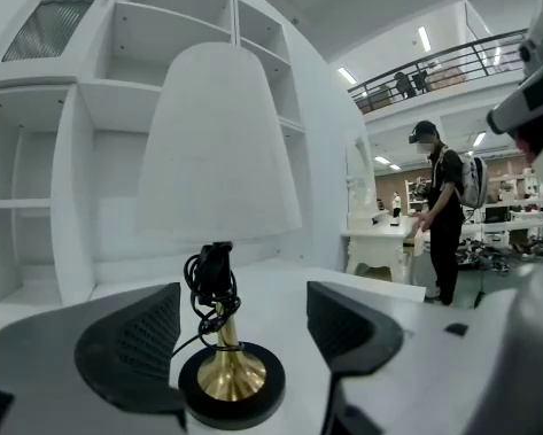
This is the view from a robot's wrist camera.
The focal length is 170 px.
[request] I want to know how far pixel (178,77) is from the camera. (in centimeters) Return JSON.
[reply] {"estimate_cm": 10.1}
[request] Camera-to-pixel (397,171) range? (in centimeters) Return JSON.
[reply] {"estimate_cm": 466.5}
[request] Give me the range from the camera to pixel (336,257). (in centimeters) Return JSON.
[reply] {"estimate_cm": 129.6}
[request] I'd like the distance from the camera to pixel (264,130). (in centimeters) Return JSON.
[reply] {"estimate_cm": 12.4}
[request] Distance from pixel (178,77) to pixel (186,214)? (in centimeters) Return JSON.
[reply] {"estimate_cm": 11.4}
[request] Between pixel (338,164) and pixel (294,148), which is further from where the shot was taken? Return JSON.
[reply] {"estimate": "pixel (338,164)"}
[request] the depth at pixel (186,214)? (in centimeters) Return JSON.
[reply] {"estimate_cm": 9.7}
